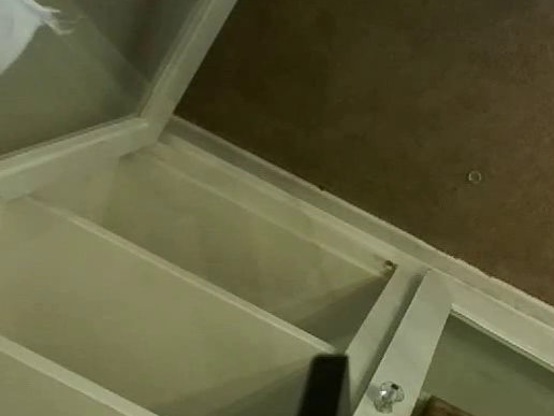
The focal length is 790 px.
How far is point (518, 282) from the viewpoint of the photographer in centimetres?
135.6

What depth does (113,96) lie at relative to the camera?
1.293 metres

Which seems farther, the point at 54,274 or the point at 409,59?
the point at 409,59

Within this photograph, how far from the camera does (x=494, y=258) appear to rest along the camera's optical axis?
1.361 meters

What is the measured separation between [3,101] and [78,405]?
38.9 cm

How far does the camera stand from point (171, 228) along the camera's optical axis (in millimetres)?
1440

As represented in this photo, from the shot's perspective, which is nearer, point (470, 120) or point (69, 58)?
point (69, 58)

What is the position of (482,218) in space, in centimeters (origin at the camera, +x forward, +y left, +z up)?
(135.3, -36.0, -1.7)

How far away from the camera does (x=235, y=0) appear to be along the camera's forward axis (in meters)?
1.349

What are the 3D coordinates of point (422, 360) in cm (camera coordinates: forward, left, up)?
(103.1, -19.4, -20.4)

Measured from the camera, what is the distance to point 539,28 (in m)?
1.247

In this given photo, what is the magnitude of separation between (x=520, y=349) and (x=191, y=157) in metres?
0.658

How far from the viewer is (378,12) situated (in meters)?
1.335

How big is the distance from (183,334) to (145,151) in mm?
418

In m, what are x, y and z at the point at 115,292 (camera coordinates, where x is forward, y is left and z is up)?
(1.138, 0.218, -0.119)

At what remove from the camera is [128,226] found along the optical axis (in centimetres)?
146.3

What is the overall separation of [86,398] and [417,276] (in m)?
0.642

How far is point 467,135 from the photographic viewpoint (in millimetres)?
1330

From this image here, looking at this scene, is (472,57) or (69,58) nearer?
(69,58)

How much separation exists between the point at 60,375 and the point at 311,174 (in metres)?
0.718

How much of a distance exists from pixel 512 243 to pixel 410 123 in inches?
10.86
